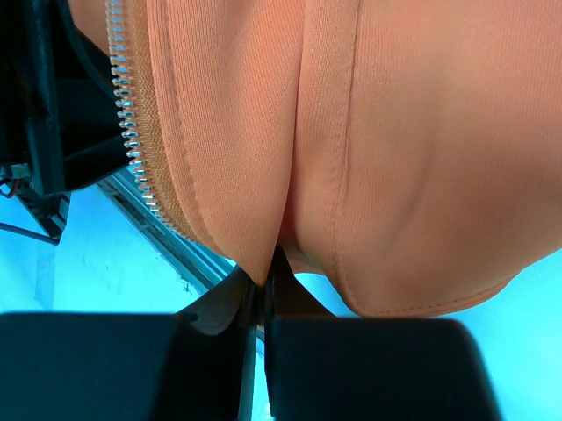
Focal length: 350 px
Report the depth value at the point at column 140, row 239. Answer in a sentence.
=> I'd estimate 0.301 m.
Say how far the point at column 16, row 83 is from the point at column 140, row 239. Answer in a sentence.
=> I'd say 0.176 m.
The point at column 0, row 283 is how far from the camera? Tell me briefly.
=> Looks like 0.540 m.
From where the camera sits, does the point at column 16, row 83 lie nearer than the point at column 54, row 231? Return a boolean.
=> true
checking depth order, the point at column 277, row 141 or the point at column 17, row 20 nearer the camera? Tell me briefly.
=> Closer: the point at column 277, row 141
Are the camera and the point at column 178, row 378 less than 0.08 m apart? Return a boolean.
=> true
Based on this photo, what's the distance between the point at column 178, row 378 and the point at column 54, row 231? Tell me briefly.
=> Close to 0.432 m.
